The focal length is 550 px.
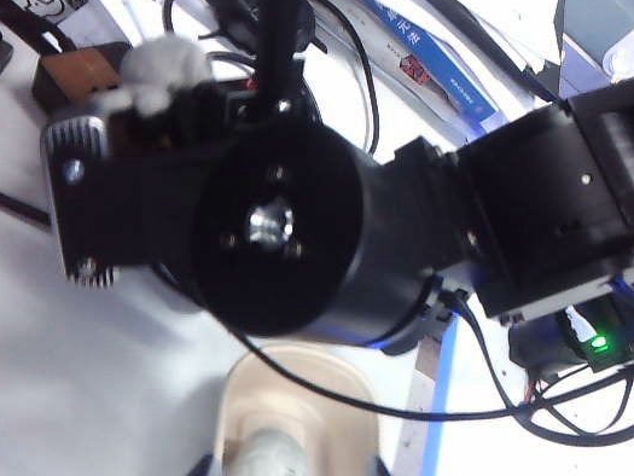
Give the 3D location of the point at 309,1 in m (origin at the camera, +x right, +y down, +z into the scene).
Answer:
(-0.007, -0.252, 0.592)

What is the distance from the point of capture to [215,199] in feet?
0.544

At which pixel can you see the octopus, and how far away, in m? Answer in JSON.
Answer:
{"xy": [164, 62], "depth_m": 0.321}

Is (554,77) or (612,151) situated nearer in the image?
(612,151)

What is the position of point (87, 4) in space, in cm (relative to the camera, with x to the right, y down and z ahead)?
(-18.1, -18.5, 45.0)

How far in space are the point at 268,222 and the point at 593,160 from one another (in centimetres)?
10.4

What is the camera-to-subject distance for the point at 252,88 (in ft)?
0.793

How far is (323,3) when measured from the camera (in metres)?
0.592

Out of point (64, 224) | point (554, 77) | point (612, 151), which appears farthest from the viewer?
point (554, 77)

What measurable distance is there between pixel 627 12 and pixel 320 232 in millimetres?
842

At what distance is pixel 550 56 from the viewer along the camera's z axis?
23.64 inches

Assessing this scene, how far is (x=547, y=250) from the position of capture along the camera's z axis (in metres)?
0.173

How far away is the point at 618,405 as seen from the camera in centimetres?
56.6

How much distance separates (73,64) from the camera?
38.3 centimetres

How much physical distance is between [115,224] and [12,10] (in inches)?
11.74

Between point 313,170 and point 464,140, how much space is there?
547mm

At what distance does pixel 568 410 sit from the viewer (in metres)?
0.522

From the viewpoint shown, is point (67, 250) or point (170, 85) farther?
point (170, 85)
